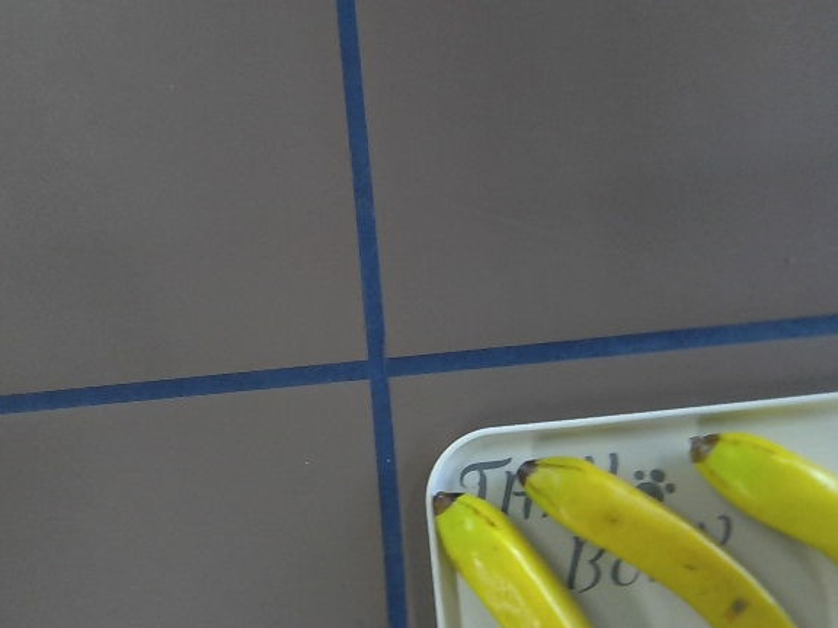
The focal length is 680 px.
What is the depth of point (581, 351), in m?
0.34
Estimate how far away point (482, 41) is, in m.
0.35
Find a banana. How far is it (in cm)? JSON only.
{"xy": [525, 596], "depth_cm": 30.2}
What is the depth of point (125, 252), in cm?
35.9
